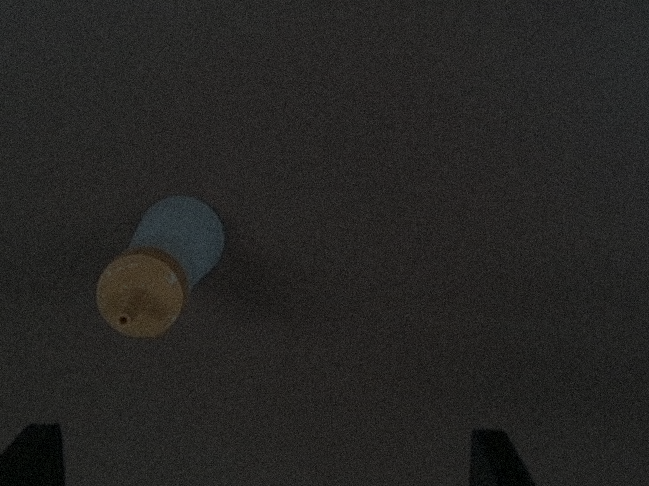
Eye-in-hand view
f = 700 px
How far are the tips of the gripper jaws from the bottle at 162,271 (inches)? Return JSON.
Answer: {"answer_in": 10.5}
